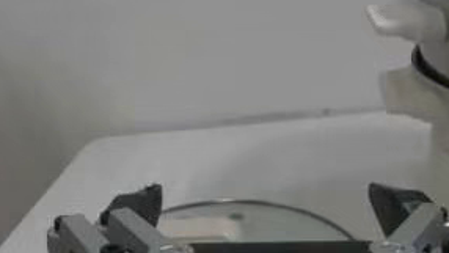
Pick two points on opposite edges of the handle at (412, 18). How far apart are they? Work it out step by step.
Physical size ≈ 4.7 cm
Endpoints: (371, 22), (443, 16)
Size in the image = √((443 - 371)² + (22 - 16)²) = 72 px
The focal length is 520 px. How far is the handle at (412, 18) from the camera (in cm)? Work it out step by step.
Depth = focal length · physical size / size in the image = 520 · 4.7 / 72 = 33.9 cm
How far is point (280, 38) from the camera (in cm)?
69.9
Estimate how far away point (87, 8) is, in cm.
71.4
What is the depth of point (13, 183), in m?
0.81
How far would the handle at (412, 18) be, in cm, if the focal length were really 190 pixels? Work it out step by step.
Depth = focal length · physical size / size in the image = 190 · 4.7 / 72 = 12.4 cm
